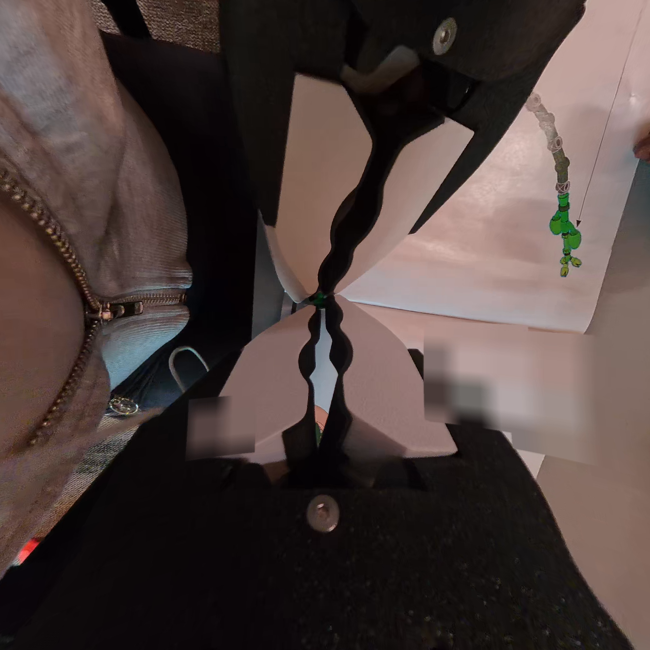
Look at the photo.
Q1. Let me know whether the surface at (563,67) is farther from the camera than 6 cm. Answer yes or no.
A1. yes

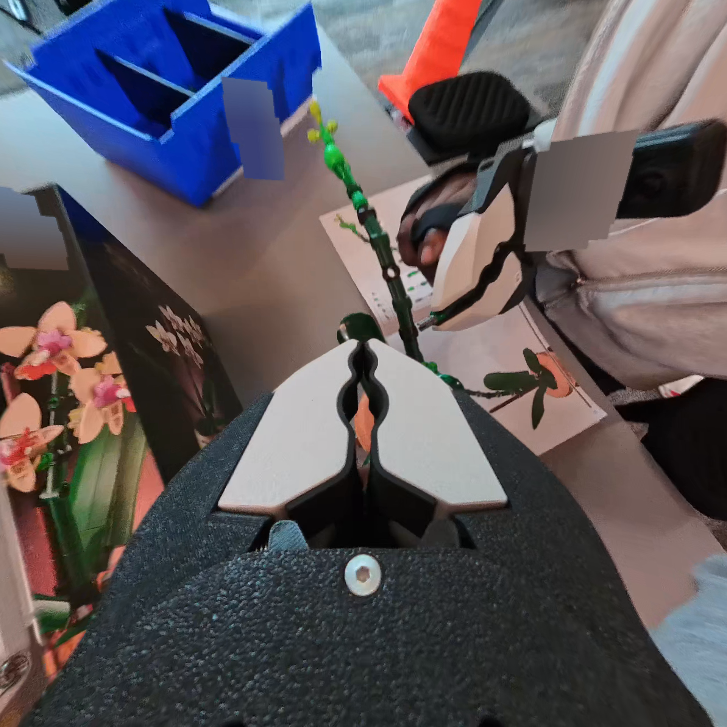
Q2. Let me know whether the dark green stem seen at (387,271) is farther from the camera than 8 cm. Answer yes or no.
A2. yes

